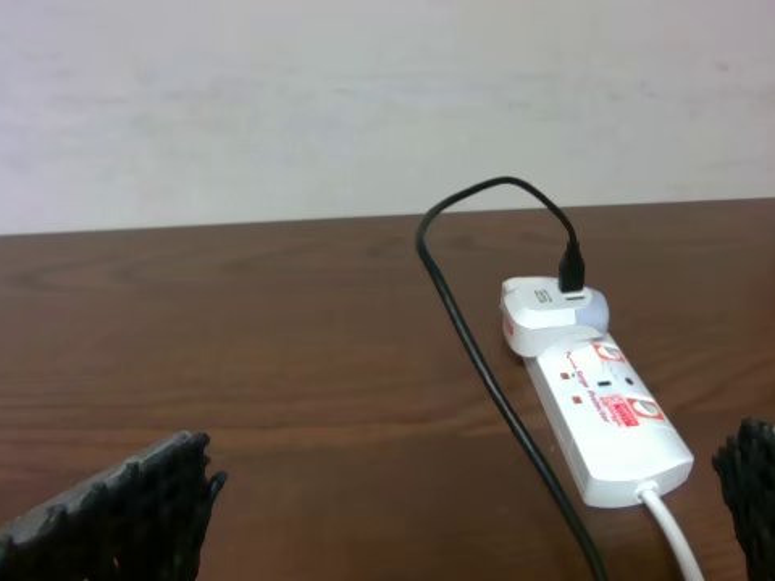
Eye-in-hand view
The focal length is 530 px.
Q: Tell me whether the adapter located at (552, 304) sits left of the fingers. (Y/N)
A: N
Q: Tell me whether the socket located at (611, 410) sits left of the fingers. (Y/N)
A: N
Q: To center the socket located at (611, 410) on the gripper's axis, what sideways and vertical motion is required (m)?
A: The gripper should go 0.092m right and 0.123m down.
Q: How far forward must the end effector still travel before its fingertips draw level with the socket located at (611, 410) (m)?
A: 0.179m forward.
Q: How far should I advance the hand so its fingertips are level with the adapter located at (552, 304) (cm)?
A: 26.2cm or so.
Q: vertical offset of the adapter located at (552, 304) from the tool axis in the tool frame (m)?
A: Shift 0.093m down.
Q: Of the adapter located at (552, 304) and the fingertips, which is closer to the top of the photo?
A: The adapter located at (552, 304) is closer to the top edge than the fingertips.
